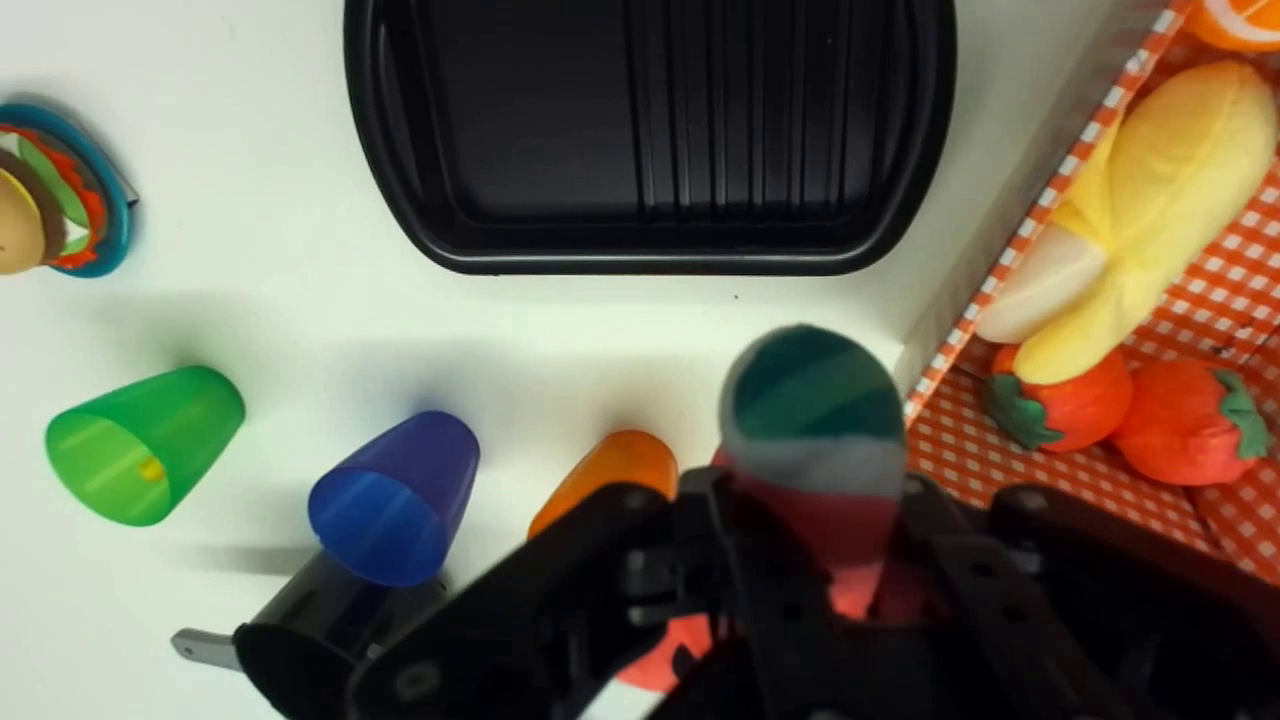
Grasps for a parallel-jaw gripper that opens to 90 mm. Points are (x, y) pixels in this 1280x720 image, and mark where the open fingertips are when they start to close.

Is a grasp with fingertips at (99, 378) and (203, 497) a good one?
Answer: Yes

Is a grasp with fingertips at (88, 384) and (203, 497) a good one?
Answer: Yes

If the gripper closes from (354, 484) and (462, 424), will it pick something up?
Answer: No

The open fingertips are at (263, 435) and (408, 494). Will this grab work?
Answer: No

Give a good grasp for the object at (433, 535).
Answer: [[340, 443], [470, 534]]

